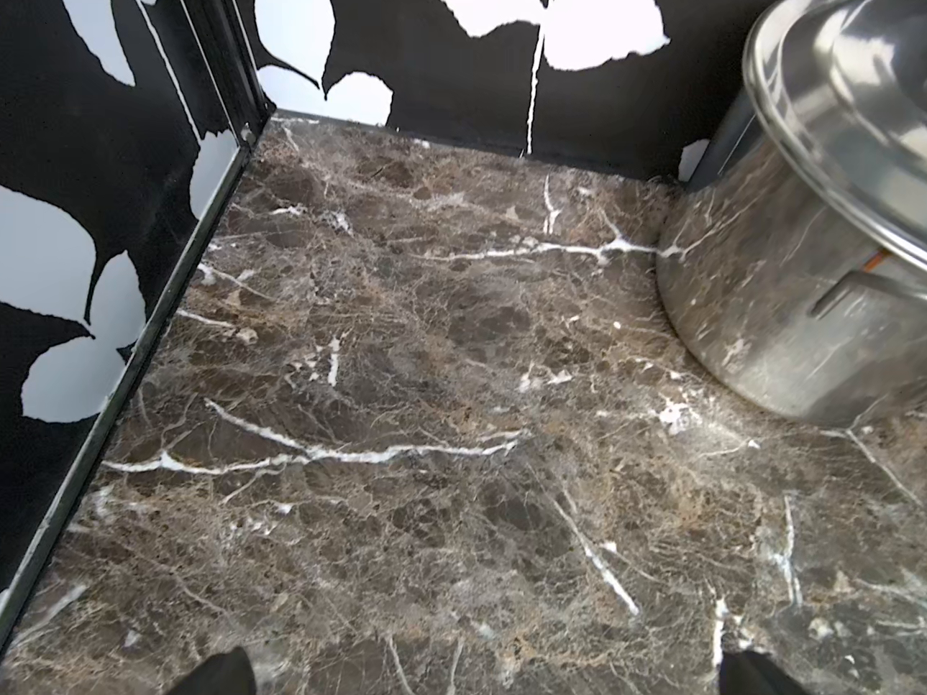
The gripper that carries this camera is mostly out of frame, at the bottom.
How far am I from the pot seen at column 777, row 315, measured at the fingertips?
~313 mm

